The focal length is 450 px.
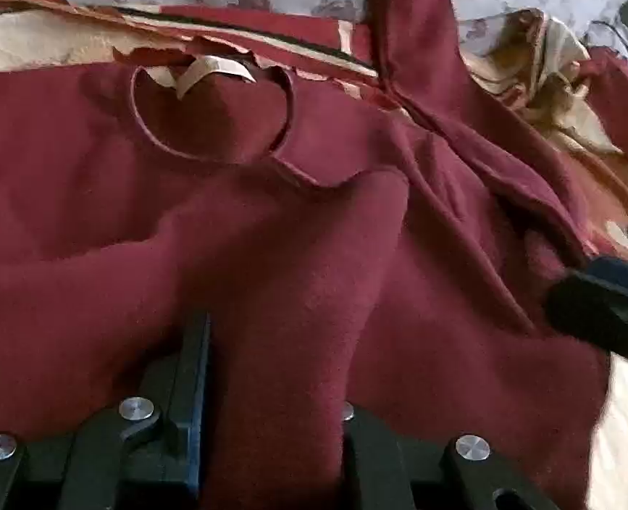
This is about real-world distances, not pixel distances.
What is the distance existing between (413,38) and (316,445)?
35.5cm

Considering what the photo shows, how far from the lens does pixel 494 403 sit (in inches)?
6.46

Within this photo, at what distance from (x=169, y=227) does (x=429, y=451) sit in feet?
0.336

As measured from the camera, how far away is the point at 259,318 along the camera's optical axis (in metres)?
0.103

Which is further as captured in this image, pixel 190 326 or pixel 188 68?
pixel 188 68

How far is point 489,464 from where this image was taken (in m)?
0.070

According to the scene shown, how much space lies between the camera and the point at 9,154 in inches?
5.76

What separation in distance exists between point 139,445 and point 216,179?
108mm

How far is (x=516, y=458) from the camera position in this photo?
0.153m

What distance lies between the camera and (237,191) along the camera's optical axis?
155 millimetres

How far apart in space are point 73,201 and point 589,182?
18.20 inches

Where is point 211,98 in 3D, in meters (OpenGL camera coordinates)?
(-0.049, 0.076, -0.205)

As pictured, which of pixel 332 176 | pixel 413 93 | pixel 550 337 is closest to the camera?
pixel 550 337

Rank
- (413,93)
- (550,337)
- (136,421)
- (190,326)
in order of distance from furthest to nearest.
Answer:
(413,93) > (550,337) > (190,326) > (136,421)

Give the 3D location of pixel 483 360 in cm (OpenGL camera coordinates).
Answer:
(7.4, -4.5, -17.9)

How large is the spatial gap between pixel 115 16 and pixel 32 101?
0.081 metres

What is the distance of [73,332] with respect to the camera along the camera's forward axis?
10.1 centimetres

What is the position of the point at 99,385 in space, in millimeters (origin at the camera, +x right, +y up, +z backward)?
(-53, -34, -100)

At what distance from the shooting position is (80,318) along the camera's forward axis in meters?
0.104

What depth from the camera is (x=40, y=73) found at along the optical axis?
18.5 centimetres

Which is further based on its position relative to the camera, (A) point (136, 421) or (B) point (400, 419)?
(B) point (400, 419)

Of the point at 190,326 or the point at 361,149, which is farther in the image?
the point at 361,149

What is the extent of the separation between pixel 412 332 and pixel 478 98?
27.4 cm
